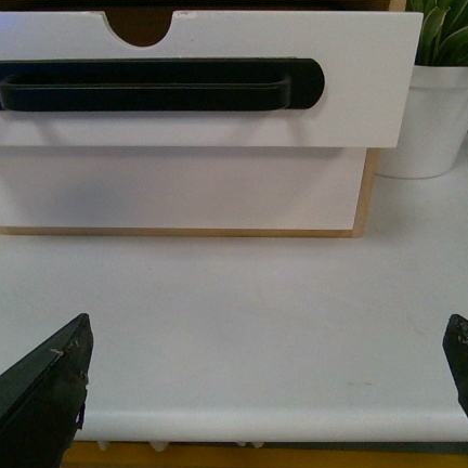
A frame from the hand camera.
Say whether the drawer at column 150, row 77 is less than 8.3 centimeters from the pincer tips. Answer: No
